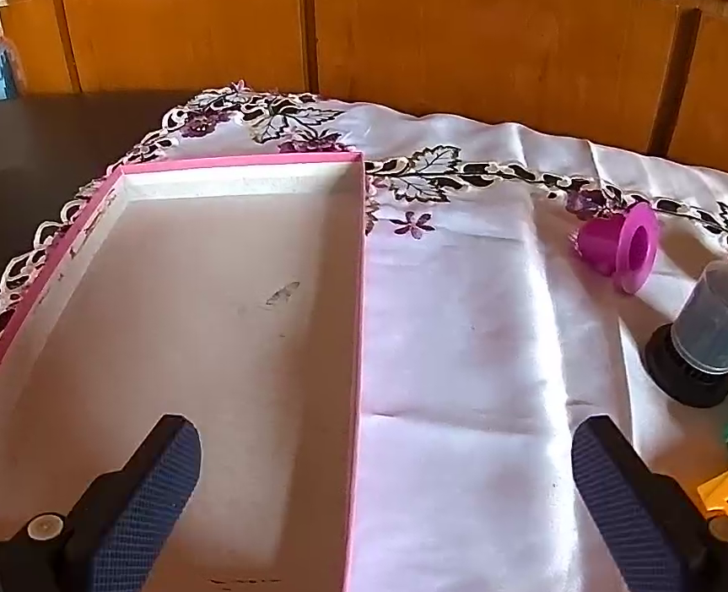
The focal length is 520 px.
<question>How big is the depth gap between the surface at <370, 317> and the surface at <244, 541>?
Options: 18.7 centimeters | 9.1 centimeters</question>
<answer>9.1 centimeters</answer>
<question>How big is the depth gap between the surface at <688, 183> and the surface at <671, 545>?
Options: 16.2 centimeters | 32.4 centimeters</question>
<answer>32.4 centimeters</answer>
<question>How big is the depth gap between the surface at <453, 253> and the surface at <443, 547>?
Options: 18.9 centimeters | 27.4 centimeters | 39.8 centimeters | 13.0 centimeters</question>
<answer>13.0 centimeters</answer>
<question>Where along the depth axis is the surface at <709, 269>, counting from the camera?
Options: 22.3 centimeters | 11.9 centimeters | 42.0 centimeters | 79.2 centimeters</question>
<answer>22.3 centimeters</answer>
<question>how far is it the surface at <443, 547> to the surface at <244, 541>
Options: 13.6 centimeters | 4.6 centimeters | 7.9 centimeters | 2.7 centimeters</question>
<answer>7.9 centimeters</answer>
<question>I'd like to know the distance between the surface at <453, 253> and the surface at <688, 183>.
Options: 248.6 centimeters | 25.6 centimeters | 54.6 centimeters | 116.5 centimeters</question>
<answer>25.6 centimeters</answer>
